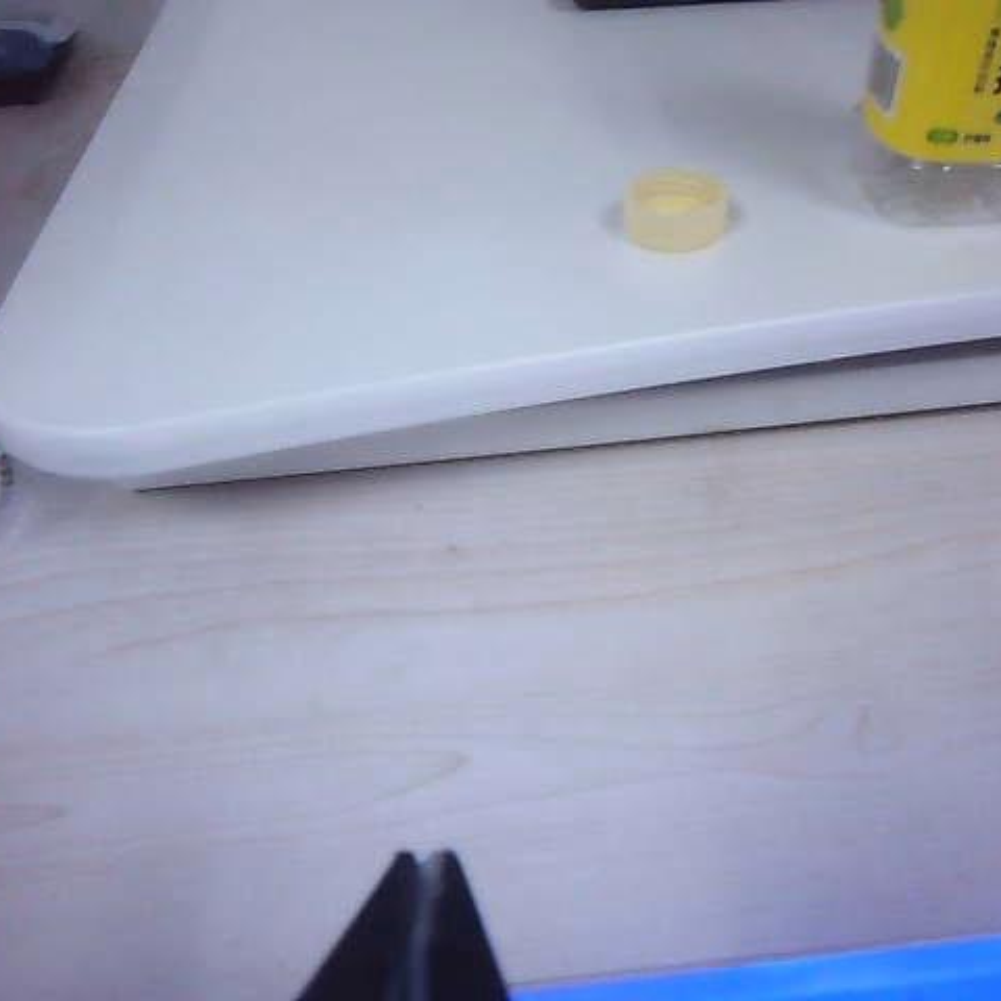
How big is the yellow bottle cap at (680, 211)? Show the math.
Real size ≈ 3.5 cm
Opposite edges: (620, 211), (730, 211)
Apparent size = 730 - 620 = 110 px
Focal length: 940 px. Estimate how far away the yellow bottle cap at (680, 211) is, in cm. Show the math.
Depth = focal length * real size / apparent size = 940 * 3.5 / 110 = 29.9 cm
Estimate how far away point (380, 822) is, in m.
0.23
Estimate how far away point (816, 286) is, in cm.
28.2
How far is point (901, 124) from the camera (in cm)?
28.4
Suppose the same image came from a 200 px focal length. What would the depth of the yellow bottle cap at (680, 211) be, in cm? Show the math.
Depth = focal length * real size / apparent size = 200 * 3.5 / 110 = 6.4 cm
